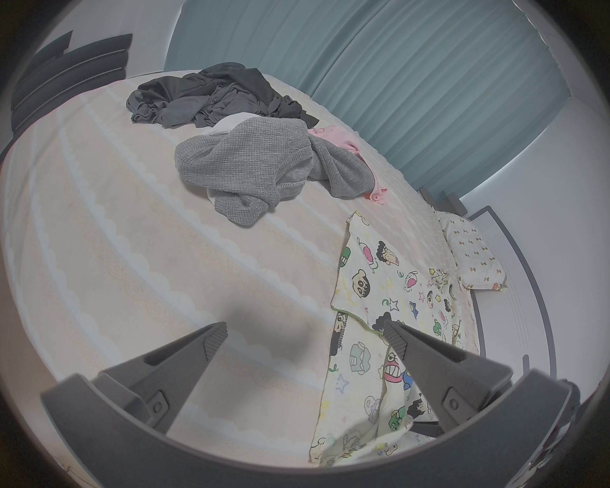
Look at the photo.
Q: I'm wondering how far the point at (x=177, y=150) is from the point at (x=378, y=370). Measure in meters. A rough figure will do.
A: 0.39 m
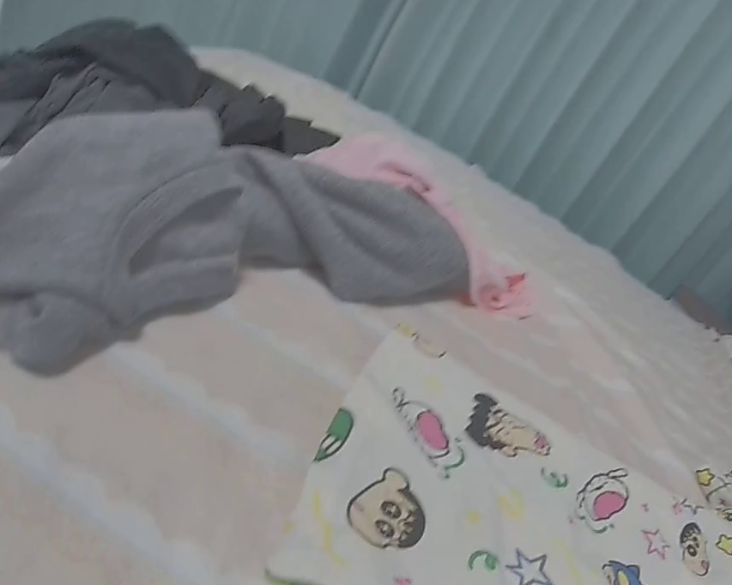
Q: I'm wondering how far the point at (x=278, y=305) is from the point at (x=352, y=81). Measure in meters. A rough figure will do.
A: 1.26 m
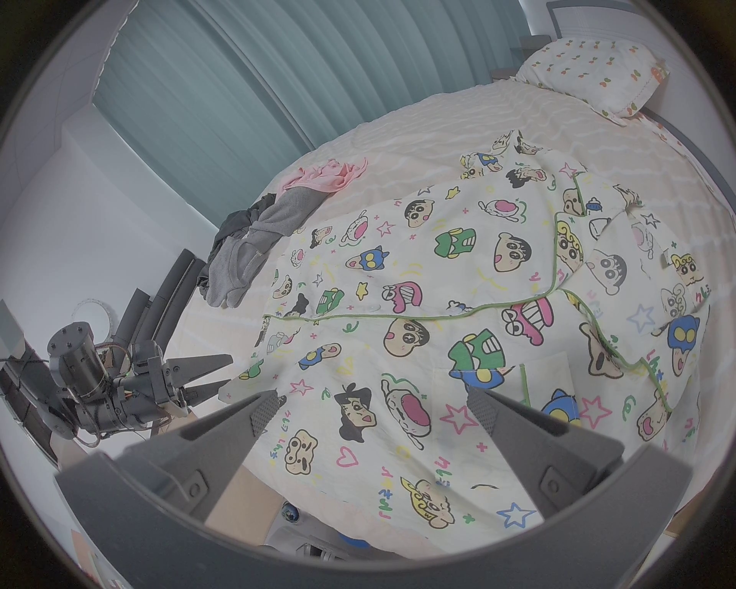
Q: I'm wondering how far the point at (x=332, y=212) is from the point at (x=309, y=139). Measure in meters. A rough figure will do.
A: 1.27 m
